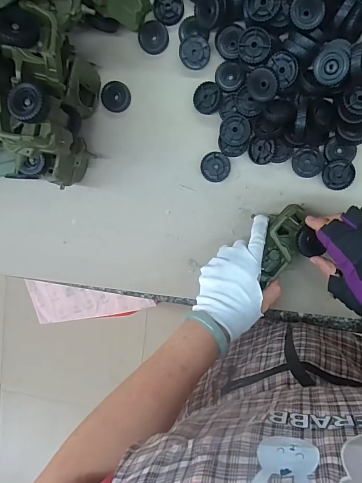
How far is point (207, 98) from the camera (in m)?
0.481
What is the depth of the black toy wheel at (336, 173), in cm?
47.6
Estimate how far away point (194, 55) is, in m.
0.480
